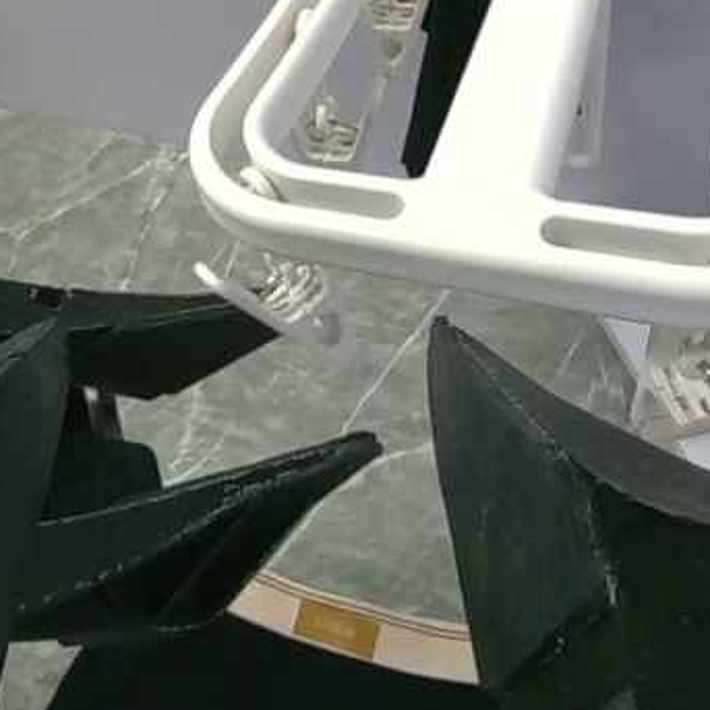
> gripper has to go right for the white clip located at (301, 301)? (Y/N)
Y.
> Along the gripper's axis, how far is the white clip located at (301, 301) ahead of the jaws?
I'd say 0.039 m.
